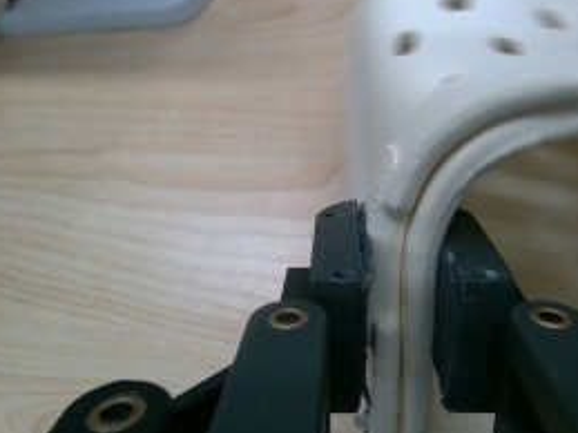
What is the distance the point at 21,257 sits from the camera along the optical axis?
25.5 centimetres

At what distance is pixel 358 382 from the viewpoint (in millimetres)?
79

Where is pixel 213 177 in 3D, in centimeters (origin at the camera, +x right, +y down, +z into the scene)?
(-3.5, -1.8, 23.6)

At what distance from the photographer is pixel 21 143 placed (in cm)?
29.3

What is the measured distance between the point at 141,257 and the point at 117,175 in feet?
0.171

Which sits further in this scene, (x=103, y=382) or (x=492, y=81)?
(x=103, y=382)

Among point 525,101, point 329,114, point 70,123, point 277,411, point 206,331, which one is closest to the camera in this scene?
point 277,411

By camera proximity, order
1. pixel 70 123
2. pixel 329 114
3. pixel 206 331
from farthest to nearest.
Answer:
pixel 70 123, pixel 329 114, pixel 206 331

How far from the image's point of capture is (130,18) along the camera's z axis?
0.299 metres

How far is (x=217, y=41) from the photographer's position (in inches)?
10.88

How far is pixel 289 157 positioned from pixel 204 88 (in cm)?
7.1

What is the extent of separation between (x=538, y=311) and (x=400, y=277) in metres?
0.026

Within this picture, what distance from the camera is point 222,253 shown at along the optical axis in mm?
216

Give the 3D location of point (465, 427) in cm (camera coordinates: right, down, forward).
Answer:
(5.6, 6.7, 14.9)

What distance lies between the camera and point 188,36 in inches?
11.24

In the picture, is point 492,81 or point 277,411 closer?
point 277,411

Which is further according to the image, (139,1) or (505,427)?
(139,1)

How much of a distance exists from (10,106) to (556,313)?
0.329 meters

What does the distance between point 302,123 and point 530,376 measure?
0.184 meters

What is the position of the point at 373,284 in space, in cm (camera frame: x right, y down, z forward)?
(1.6, 1.2, 8.8)

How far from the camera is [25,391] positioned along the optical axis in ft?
0.725

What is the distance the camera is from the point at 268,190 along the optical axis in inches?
8.71

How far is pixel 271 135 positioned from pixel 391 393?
166 millimetres
